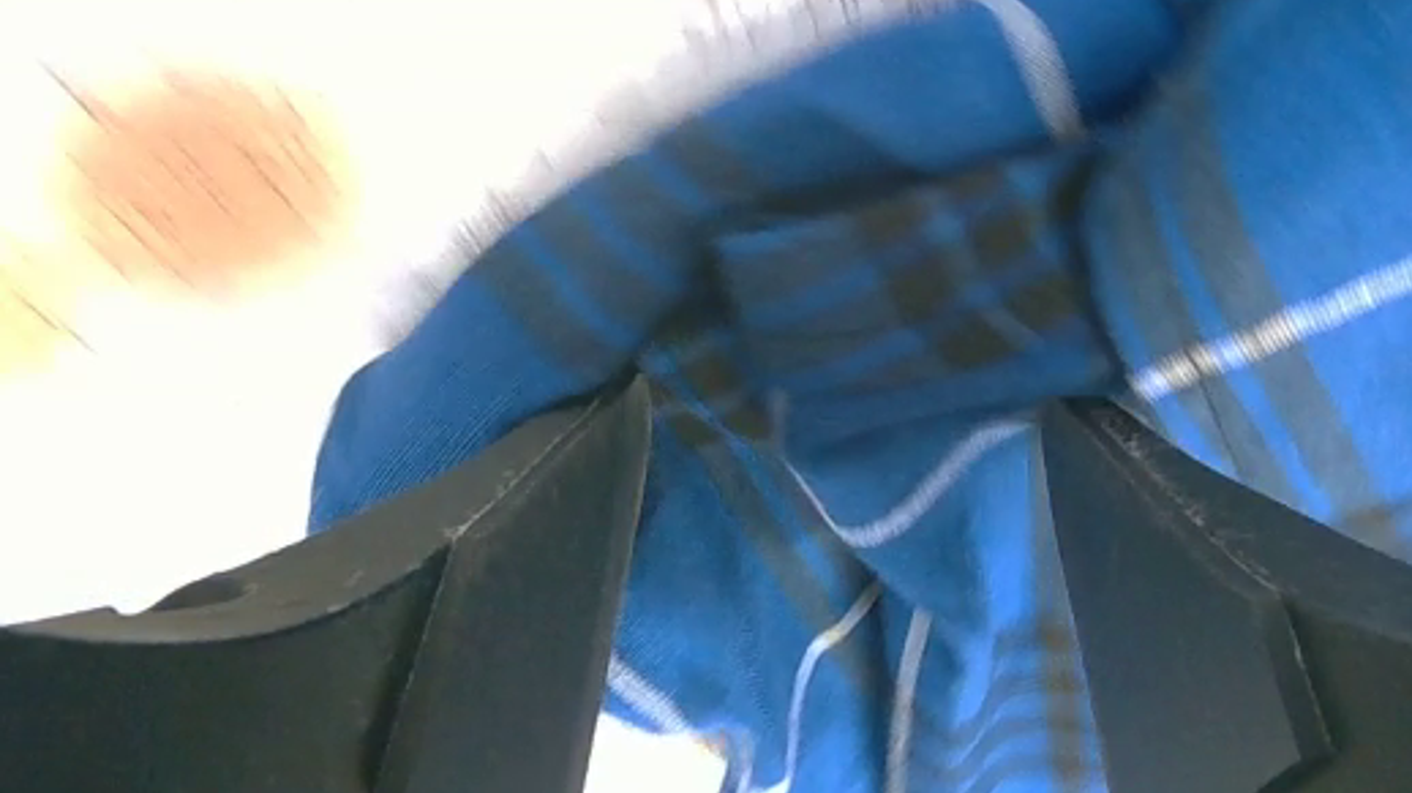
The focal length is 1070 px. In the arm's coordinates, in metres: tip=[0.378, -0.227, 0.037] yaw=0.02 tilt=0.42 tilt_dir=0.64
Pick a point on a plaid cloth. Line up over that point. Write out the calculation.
Plaid cloth: pixel (1293, 162)
Spot straight below the gripper: (841, 403)
Error right in the picture ≈ 0.056 m
Error up in the picture ≈ 0.035 m
Picture right, in the arm's axes = (cos(yaw), sin(yaw)) = (cos(0.02), sin(0.02)) = (1.000, 0.020)
Picture up, in the arm's axes = (-sin(yaw), cos(yaw)) = (-0.020, 1.000)
Move = error right * picture right + error up * picture up = 0.056 * (1.000, 0.020) + 0.035 * (-0.020, 1.000) = (0.055, 0.036) m
Target = tip + move = (0.378, -0.227) + (0.055, 0.036) = (0.433, -0.191) m
Distance to move = sqrt(0.055^2 + 0.036^2) = 0.066 m
Lined up to begin with (within 0.02 m)? 0.066 >= 0.02, so no
